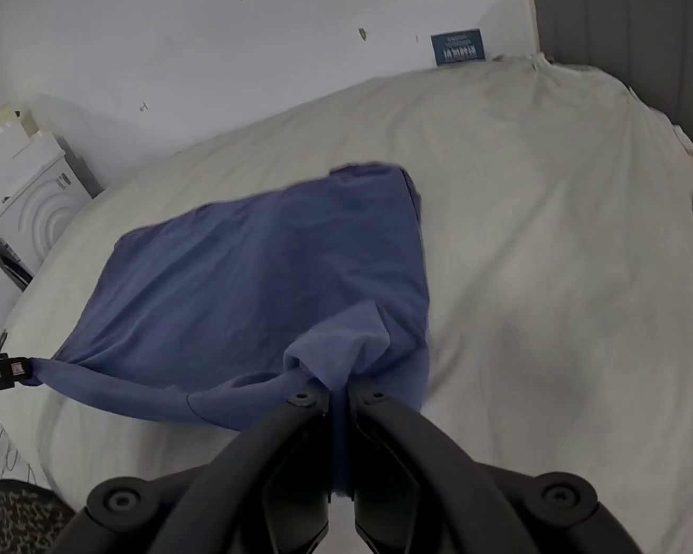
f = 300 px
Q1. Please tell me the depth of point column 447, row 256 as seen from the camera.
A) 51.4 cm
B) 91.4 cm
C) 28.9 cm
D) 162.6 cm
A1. C) 28.9 cm

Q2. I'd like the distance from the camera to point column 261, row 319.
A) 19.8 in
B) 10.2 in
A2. B) 10.2 in

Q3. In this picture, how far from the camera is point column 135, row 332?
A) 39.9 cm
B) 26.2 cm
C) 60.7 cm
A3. B) 26.2 cm

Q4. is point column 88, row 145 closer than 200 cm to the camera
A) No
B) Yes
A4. B) Yes

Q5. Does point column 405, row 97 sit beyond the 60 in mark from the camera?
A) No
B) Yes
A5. A) No

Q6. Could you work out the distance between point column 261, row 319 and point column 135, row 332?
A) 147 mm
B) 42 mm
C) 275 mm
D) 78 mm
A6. A) 147 mm

